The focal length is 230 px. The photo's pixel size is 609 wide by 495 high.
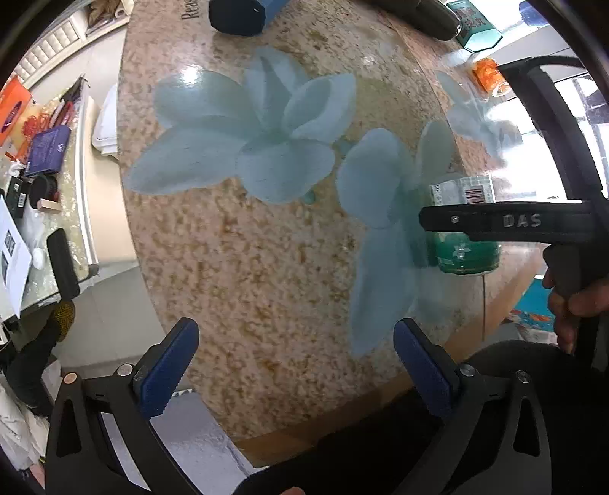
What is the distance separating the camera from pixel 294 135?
6.30 inches

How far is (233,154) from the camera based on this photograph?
5.91 inches

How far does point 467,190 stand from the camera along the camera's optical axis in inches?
5.49

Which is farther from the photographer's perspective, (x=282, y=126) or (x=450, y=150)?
(x=450, y=150)

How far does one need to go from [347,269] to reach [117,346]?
1.084m

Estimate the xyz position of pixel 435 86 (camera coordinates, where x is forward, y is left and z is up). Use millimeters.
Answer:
(199, -169, 208)

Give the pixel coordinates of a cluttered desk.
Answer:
[34, 171]

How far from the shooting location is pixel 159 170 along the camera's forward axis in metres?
0.137

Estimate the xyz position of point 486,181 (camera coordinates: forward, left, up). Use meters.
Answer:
(0.137, -0.150, 0.058)

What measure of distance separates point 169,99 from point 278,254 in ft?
0.500

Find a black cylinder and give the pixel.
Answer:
(426, 15)

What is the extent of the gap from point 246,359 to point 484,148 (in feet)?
1.243

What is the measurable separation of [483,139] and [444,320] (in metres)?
0.257

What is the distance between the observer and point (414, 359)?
84mm

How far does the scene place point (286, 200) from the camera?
161 mm

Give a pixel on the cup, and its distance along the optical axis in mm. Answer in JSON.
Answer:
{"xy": [468, 256], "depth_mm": 150}

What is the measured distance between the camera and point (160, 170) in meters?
0.137

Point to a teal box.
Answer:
[475,30]

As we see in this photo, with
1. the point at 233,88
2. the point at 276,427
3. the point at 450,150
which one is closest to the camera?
the point at 233,88

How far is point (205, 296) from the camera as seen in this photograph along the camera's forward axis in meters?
0.151

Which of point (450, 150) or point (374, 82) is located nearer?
point (374, 82)

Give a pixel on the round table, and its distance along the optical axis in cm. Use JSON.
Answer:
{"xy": [247, 236], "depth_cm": 15.6}
